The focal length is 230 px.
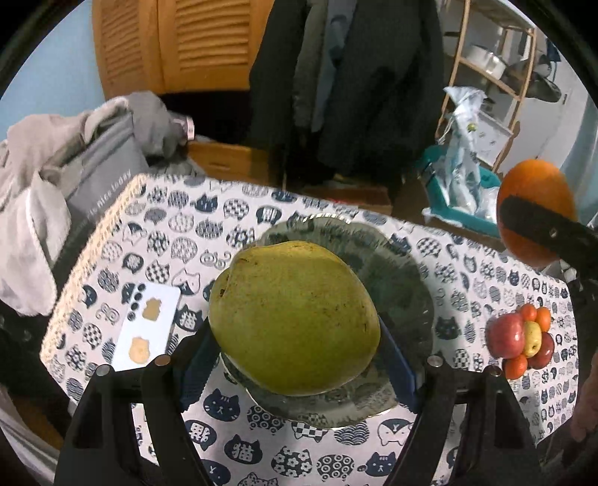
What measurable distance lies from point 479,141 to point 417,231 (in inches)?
22.42

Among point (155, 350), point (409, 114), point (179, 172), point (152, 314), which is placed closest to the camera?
point (155, 350)

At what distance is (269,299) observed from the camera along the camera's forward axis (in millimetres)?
75

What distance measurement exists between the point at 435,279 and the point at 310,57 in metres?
0.482

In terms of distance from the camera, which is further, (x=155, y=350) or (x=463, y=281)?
(x=463, y=281)

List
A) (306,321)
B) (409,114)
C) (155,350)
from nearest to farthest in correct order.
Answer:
(306,321) < (155,350) < (409,114)

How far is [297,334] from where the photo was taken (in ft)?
0.241

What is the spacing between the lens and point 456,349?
0.227 m

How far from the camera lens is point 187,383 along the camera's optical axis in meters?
0.065

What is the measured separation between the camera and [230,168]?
0.755 meters

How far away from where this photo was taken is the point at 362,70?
1.058 ft

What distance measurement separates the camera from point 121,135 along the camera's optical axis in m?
0.291

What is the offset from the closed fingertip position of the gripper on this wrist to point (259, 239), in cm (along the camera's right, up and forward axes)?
(-5.2, 5.3, 18.3)

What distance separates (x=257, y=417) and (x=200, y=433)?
68 millimetres

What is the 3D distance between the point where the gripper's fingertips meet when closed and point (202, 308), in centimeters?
18.6

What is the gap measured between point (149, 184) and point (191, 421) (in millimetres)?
385

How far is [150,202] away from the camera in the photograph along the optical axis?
1.089 ft

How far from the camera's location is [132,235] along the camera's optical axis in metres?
0.299

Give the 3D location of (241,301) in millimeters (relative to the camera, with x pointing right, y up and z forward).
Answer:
(-20, -17, 78)

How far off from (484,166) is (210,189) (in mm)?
877

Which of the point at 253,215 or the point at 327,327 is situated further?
the point at 253,215

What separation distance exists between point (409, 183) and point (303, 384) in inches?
25.76

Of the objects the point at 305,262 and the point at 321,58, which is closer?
the point at 305,262

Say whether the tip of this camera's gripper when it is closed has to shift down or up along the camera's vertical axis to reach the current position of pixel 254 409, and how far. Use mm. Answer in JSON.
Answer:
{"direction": "down", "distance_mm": 135}

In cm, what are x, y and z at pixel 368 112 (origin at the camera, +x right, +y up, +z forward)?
(15.5, 30.4, 41.6)

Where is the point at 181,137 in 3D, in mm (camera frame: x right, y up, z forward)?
(-376, 374, 608)

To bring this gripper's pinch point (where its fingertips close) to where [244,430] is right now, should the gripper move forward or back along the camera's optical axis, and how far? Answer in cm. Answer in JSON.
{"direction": "forward", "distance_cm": 5.3}
